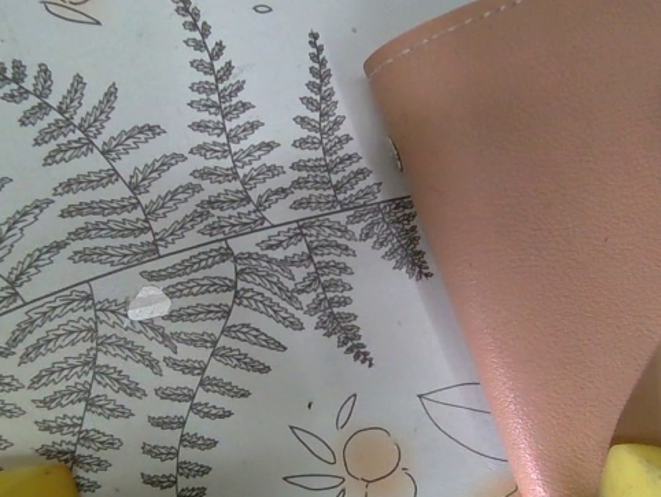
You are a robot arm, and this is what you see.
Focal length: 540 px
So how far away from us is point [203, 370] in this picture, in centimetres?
9.4 cm, roughly.
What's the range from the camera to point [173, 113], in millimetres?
That's 97 mm.
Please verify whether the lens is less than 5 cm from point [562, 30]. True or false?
False
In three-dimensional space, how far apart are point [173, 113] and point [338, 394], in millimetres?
Roughly 59 mm.
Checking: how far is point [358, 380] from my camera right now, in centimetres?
Approximately 9.7 cm.
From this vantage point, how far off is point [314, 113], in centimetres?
Close to 10.0 cm.
